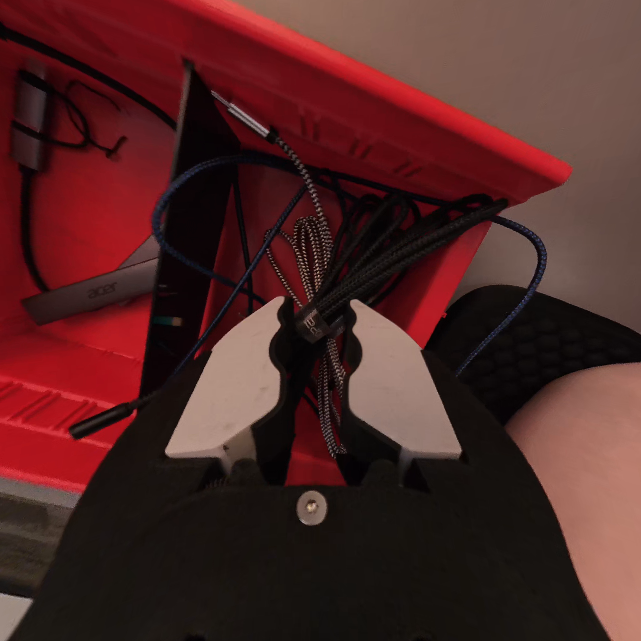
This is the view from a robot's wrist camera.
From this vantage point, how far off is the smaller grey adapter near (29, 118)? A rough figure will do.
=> 16 cm.
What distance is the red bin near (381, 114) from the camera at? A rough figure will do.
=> 9 cm.
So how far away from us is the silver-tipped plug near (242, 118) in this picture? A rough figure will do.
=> 11 cm.
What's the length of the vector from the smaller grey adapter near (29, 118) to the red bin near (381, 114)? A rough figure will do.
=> 21 cm.
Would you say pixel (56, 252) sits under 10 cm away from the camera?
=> No.
